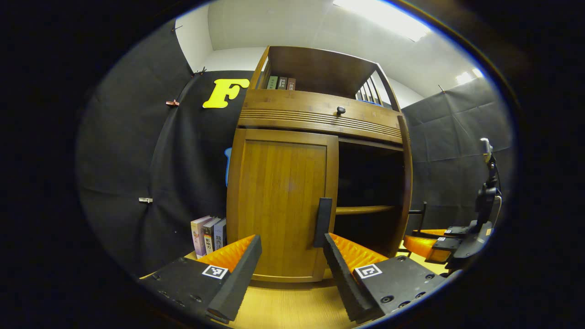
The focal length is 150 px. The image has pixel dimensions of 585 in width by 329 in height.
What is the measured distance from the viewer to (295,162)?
37.0 cm

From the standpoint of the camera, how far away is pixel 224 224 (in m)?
0.476

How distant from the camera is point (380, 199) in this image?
53.0 cm

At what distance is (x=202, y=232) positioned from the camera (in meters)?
0.440

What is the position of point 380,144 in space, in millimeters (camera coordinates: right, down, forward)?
(286, -81, 395)

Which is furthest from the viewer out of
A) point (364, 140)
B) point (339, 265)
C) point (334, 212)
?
point (364, 140)

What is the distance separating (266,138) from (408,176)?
0.410 m

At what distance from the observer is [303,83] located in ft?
2.576

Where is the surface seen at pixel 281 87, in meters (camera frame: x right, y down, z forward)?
(-0.045, -0.466, 0.646)

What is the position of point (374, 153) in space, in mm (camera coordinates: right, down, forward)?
(320, -60, 491)

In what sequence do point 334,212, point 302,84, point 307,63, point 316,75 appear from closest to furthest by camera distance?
point 334,212 < point 307,63 < point 316,75 < point 302,84

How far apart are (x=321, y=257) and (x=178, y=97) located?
131.0cm

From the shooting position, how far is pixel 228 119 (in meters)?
0.804

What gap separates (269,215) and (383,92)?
5.696 ft

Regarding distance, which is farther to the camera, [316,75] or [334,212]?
[316,75]

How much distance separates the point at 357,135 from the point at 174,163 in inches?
37.80

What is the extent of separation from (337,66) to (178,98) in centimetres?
108.5

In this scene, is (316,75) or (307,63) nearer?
(307,63)

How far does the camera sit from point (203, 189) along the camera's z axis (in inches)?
28.56

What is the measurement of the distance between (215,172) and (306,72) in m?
0.842

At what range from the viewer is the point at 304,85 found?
80.0 cm

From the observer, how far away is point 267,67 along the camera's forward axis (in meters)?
0.574
